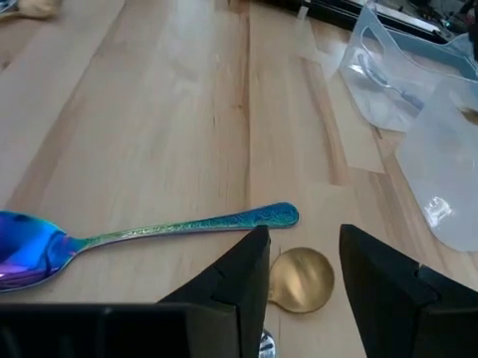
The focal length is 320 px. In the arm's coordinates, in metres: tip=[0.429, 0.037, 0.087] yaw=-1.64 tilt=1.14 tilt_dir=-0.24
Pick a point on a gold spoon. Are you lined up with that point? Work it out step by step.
Gold spoon: pixel (302, 272)
Where the gripper would land if lowered straight down: (238, 330)
Error right in the picture ≈ 0.033 m
Error up in the picture ≈ 0.031 m
Picture right, in the arm's axes = (cos(yaw), sin(yaw)) = (cos(-1.64), sin(-1.64)) = (-0.069, -0.998)
Picture up, in the arm's axes = (-sin(yaw), cos(yaw)) = (0.998, -0.069)
Move = error right · picture right + error up · picture up = 0.033 · (-0.069, -0.998) + 0.031 · (0.998, -0.069) = (0.029, -0.035) m
Target = tip + move = (0.429, 0.037) + (0.029, -0.035) = (0.458, 0.002) m
Length of the move = √(0.029² + (-0.035)²) = 0.045 m
Lined up (within 0.02 m)? 0.045 ≥ 0.02, so no
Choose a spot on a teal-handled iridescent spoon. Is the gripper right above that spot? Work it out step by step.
Teal-handled iridescent spoon: pixel (18, 249)
Where the gripper would land if lowered straight down: (238, 330)
Error right in the picture ≈ -0.110 m
Error up in the picture ≈ 0.016 m
Picture right, in the arm's axes = (cos(yaw), sin(yaw)) = (cos(-1.64), sin(-1.64)) = (-0.069, -0.998)
Picture up, in the arm's axes = (-sin(yaw), cos(yaw)) = (0.998, -0.069)
Move = error right · picture right + error up · picture up = -0.110 · (-0.069, -0.998) + 0.016 · (0.998, -0.069) = (0.024, 0.109) m
Target = tip + move = (0.429, 0.037) + (0.024, 0.109) = (0.453, 0.146) m
Length of the move = √(0.024² + 0.109²) = 0.112 m
Lined up (within 0.02 m)? 0.112 ≥ 0.02, so no
